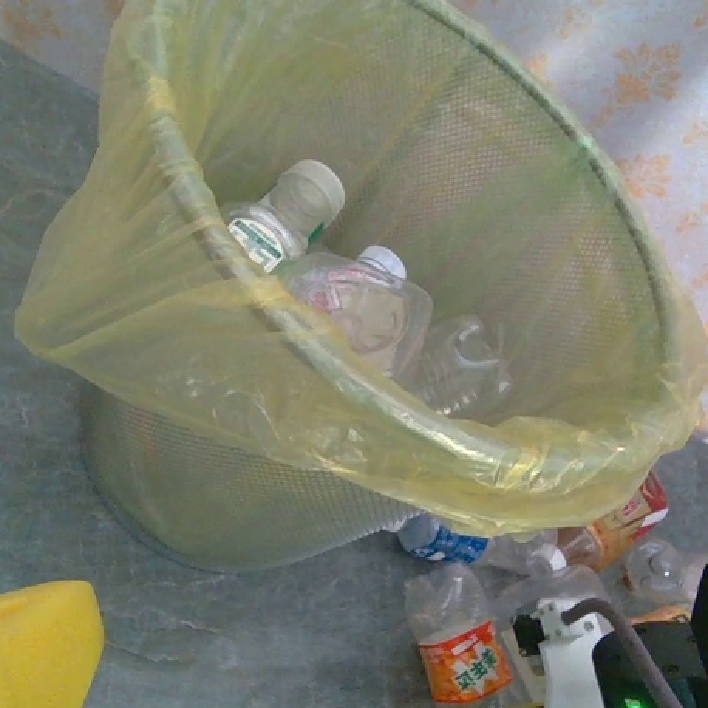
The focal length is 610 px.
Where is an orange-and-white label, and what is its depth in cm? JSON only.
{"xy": [467, 668], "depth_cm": 41.3}
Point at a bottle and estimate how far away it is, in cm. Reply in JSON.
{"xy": [275, 228], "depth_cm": 33.1}
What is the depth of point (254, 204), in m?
0.335
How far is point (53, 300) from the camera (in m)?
0.187
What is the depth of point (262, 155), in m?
0.357
